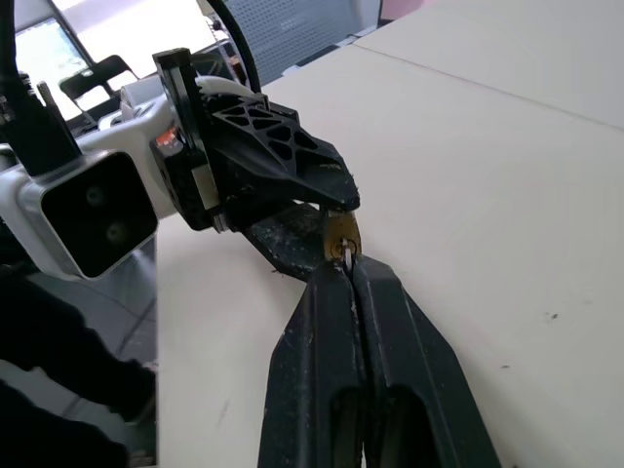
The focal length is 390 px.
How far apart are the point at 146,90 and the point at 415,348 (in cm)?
19.2

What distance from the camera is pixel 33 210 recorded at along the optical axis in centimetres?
12.4

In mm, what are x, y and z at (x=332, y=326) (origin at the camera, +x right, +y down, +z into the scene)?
(4, 16, 66)

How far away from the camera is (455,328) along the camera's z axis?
0.699ft

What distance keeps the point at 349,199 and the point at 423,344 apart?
4.8 cm

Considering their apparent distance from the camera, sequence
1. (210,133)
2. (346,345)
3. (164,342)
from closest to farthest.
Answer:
1. (346,345)
2. (210,133)
3. (164,342)

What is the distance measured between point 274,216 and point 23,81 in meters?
0.095

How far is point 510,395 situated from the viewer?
0.179 metres

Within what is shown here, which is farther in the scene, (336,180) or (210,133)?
(210,133)

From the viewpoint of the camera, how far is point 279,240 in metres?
0.142

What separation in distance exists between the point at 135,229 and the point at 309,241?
7.2cm

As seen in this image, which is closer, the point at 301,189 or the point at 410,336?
the point at 410,336

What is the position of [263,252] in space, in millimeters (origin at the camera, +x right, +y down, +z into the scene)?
(-17, 7, 147)

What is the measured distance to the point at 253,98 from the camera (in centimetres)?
15.2

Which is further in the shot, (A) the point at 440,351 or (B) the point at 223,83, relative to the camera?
(B) the point at 223,83

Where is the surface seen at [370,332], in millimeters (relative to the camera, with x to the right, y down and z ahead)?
(11, 17, 67)

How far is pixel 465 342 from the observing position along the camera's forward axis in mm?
205

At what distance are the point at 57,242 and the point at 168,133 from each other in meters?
0.056

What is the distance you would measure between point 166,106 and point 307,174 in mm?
83

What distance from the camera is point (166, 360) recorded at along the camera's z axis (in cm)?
27.7

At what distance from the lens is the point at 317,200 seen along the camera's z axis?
108mm

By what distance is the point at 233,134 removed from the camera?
131 mm

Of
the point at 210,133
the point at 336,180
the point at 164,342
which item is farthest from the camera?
the point at 164,342
